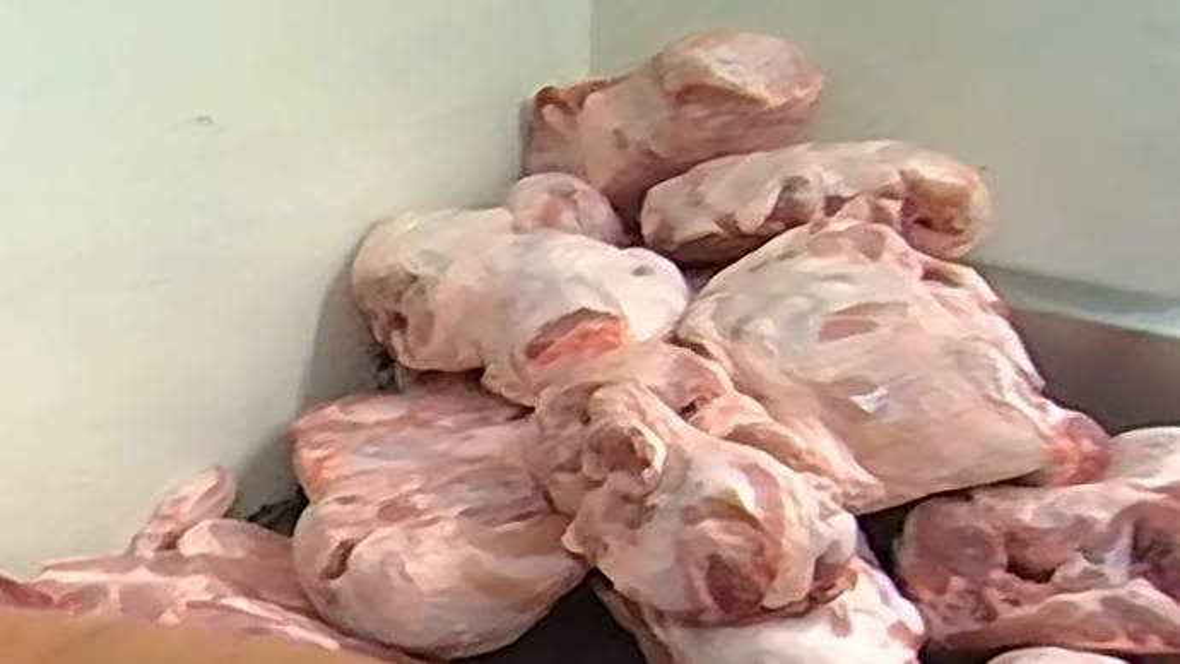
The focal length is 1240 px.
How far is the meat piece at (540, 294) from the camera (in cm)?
124.6
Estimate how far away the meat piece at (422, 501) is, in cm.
111.7
